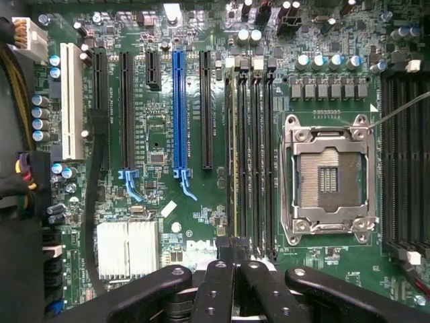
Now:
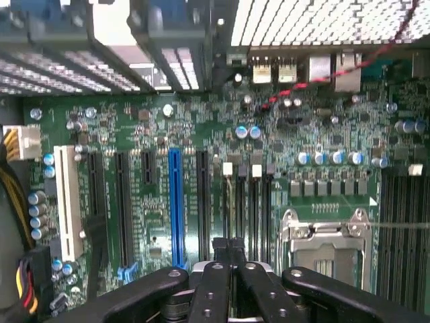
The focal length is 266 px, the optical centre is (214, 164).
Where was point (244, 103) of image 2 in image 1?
[245, 7]
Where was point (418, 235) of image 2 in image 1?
[421, 139]
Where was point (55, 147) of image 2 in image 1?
[62, 44]
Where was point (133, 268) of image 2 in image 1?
[134, 171]
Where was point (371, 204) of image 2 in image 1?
[372, 110]
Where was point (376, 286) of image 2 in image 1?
[382, 197]
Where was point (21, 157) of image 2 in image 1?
[28, 49]
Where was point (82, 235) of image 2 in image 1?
[84, 134]
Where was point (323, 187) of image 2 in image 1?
[324, 90]
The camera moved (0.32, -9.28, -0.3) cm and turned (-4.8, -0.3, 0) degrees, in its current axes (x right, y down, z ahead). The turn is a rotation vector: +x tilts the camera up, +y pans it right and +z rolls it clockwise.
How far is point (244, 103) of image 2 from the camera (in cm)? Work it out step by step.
In image 1: (245, 7)
Lens distortion: small
Corrected for the turn = (245, 7) rotated by (4.8, 0.3, 0) degrees = (248, -25)
Disparity in y = -25 − 103 = -128 px
Pixels from centre = -25 − 164 = -189 px
Depth = (focal length × move down − pixels from centre × move ahead) ÷ disparity = (266 × (-9.28) − (-189) × (-0.3)) ÷ (-128) = (-2468.48 − 56.7) ÷ (-128) = -2525.18 ÷ (-128) = 19.7 cm
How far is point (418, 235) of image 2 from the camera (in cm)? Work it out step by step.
In image 1: (421, 139)
Lens distortion: small
Corrected for the turn = (421, 139) rotated by (4.8, 0.3, 0) degrees = (426, 116)
Disparity in y = 116 − 235 = -119 px
Pixels from centre = 116 − 164 = -48 px
Depth = (focal length × move down − pixels from centre × move ahead) ÷ disparity = (266 × (-9.28) − (-48) × (-0.3)) ÷ (-119) = (-2468.48 − 14.4) ÷ (-119) = -2482.88 ÷ (-119) = 20.9 cm
